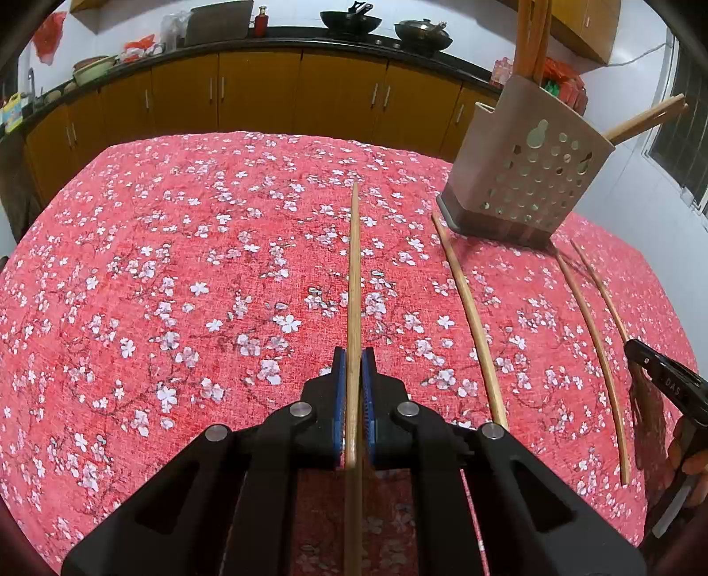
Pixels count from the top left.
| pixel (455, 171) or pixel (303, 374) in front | pixel (303, 374) |
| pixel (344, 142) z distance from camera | 29.6 centimetres |
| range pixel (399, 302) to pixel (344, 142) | 23.2 centimetres |
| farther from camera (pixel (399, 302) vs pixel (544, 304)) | pixel (544, 304) |
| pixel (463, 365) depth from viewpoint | 14.0 centimetres |
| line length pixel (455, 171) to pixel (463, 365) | 16.7 centimetres |
